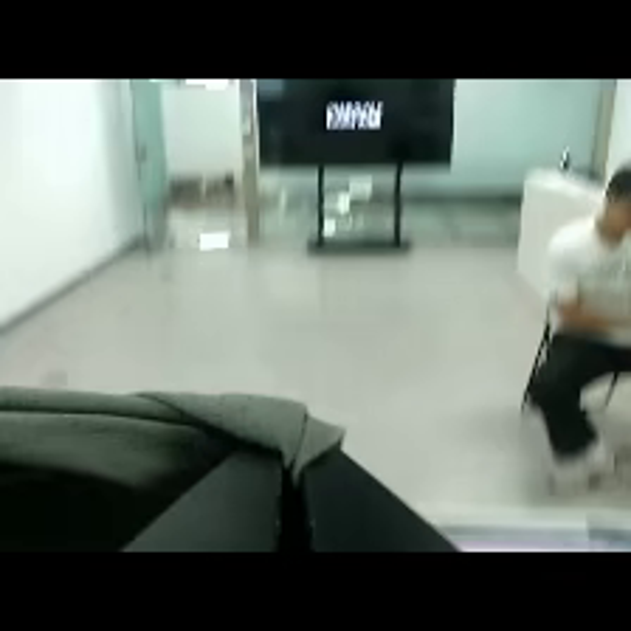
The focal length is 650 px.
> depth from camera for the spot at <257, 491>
about 12.0 centimetres
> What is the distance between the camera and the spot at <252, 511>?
about 11.1 centimetres
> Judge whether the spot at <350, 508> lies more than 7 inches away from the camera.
no
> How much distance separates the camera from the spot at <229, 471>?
about 13.0 centimetres
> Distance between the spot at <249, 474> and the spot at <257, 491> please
about 0.7 centimetres
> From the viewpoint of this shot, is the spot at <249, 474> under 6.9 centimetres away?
no
